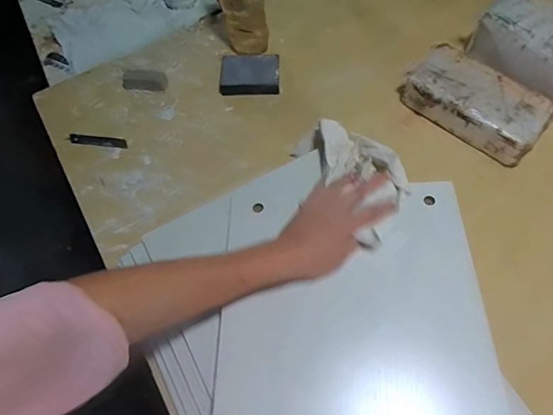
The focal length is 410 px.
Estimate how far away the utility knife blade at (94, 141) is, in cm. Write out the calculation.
Opposite edges: (68, 138), (127, 144)
True size ~ 9.7 cm
Apparent size = sqrt((127 - 68)**2 + (144 - 138)**2) = 59 px
Depth = focal length * true size / apparent size = 410 * 9.7 / 59 = 67.4 cm
